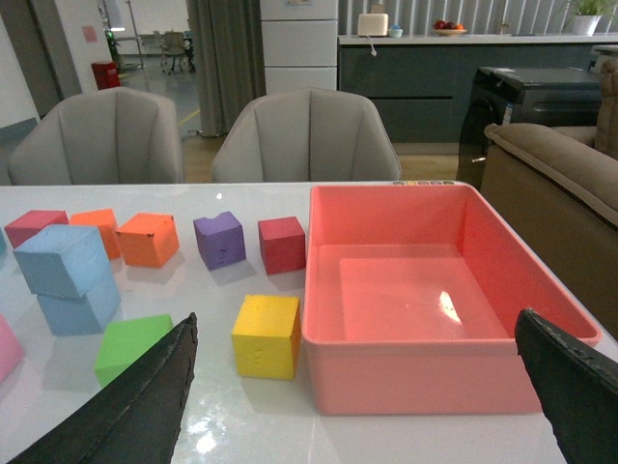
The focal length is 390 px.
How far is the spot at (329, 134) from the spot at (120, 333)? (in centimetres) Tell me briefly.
I'd say 79.6 centimeters.
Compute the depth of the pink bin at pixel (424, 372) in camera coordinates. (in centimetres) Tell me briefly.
It's roughly 32.5 centimeters from the lens.
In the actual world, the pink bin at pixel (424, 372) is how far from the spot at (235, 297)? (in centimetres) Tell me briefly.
Straight line: 28.7 centimeters.
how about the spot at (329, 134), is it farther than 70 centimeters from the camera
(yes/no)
yes
